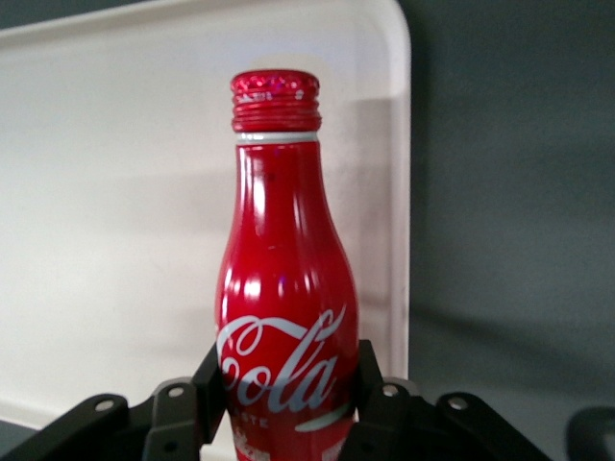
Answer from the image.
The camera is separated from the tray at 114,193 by 22.0 cm.
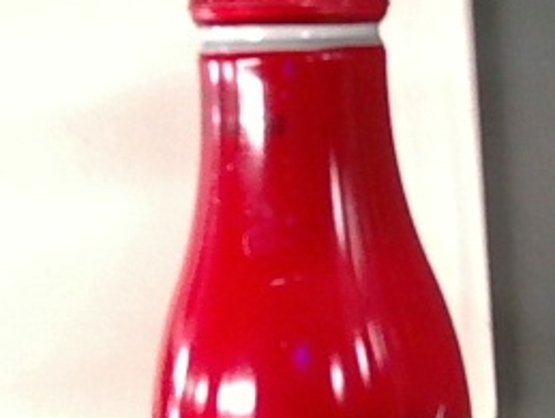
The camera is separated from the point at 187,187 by 30.4 cm.
